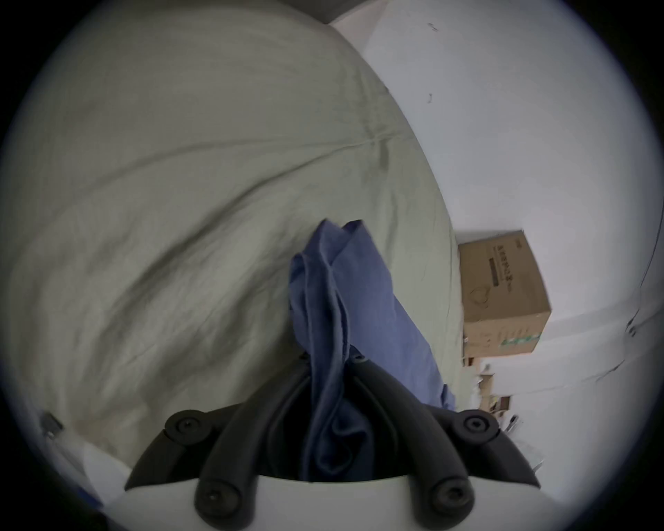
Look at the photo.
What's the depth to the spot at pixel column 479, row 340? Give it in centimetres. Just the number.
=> 85
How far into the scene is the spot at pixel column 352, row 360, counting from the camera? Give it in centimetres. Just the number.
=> 9
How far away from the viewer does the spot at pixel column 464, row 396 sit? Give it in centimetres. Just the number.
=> 67
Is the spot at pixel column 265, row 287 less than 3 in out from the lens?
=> No
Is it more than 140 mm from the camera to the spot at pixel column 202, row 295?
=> No
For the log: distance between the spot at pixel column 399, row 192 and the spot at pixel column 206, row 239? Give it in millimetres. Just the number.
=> 302
